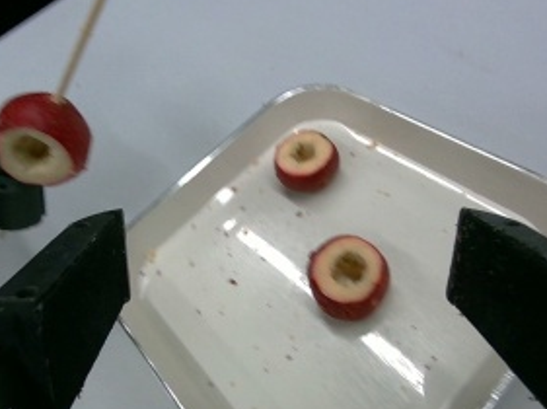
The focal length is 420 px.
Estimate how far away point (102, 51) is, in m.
0.346
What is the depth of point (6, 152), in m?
0.134
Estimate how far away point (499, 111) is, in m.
0.199
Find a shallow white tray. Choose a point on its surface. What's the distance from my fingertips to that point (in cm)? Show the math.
Where the fingertips would meet: pixel (283, 226), depth ≈ 11.2 cm
Shallow white tray: pixel (273, 371), depth ≈ 15.9 cm
Ahead = object depth - fingertip depth = 15.9 - 11.2 = 4.7 cm
Right of the fingertips ≈ 0.0 cm
Down from the fingertips ≈ 5.7 cm
Distance = √(ahead² + right² + down²) = √(4.7² + 0.0² + 5.7²) = 7.4 cm
